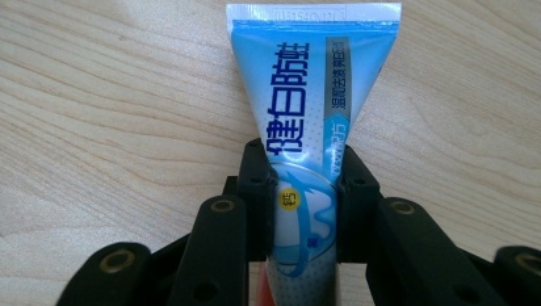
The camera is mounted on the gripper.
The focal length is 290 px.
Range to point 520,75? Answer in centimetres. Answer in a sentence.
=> From the lens, point 520,75 is about 13.1 centimetres away.
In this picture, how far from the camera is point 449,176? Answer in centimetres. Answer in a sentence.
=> Looking through the camera, point 449,176 is about 12.6 centimetres away.
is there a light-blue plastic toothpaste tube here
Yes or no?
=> yes
